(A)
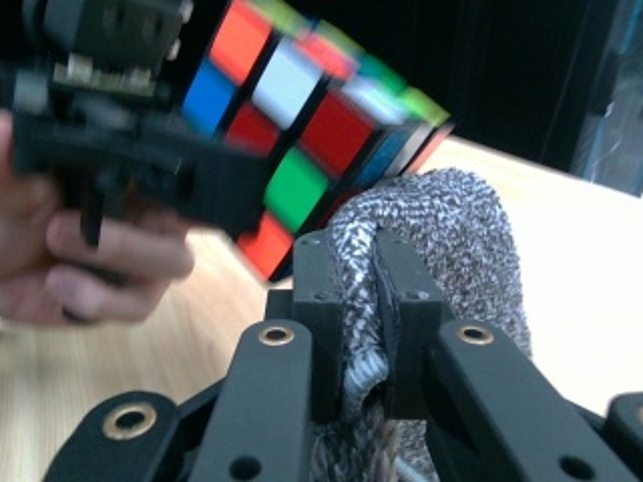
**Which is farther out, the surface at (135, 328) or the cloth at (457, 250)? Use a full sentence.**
In this photo, of the surface at (135, 328) and the cloth at (457, 250), the more distant one is the surface at (135, 328).

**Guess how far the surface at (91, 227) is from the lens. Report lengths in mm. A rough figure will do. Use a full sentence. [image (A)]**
The surface at (91, 227) lies at roughly 163 millimeters from the camera.

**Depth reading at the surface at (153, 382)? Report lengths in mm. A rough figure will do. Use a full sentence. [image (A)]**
Measured from the camera, the surface at (153, 382) is 254 millimeters away.

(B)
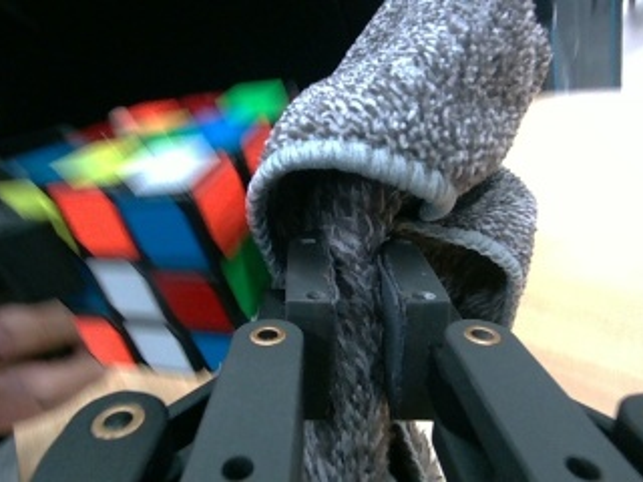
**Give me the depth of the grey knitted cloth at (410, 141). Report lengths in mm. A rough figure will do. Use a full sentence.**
The grey knitted cloth at (410, 141) appears at a camera distance of 85 millimeters.

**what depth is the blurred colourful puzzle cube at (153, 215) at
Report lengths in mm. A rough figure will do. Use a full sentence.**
The estimated depth of the blurred colourful puzzle cube at (153, 215) from the camera is 84 millimeters.

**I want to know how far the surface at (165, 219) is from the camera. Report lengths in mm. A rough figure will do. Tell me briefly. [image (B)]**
The camera depth at the surface at (165, 219) is 84 millimeters.

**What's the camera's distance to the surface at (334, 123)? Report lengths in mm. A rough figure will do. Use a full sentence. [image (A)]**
The distance from the camera to the surface at (334, 123) is 136 millimeters.

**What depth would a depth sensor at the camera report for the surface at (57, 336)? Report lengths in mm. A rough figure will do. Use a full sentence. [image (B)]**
The distance between the lens and the surface at (57, 336) is 179 millimeters.

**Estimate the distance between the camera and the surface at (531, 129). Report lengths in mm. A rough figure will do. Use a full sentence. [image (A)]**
The z-distance from the camera to the surface at (531, 129) is 1337 millimeters.

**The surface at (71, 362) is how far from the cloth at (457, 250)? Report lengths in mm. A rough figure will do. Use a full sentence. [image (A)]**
Measured in 3D, the distance from the cloth at (457, 250) to the surface at (71, 362) is 253 millimeters.

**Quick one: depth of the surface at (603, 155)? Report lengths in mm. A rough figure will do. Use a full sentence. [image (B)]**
The camera is separated from the surface at (603, 155) by 357 millimeters.

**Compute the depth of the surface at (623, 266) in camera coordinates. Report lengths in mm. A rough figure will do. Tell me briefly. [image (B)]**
The surface at (623, 266) is at a depth of 255 millimeters.

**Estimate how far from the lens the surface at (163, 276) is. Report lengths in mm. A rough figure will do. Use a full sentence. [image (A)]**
Along the camera's viewing axis, the surface at (163, 276) is 203 millimeters out.

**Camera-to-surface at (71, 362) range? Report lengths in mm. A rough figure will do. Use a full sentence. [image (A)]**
Measured from the camera, the surface at (71, 362) is 269 millimeters away.

